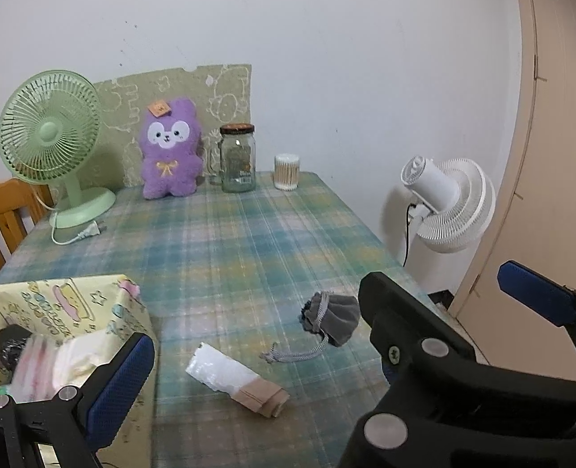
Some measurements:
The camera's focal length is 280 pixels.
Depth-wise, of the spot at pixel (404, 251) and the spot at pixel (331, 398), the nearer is the spot at pixel (331, 398).
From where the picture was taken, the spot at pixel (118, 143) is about 54.3 cm away.
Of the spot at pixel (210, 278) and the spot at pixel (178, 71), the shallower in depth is the spot at pixel (210, 278).
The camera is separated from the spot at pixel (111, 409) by 6.1 cm.
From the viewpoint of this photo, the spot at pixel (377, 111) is 68.6 cm away.
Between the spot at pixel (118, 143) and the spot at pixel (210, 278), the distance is 45.9 cm.
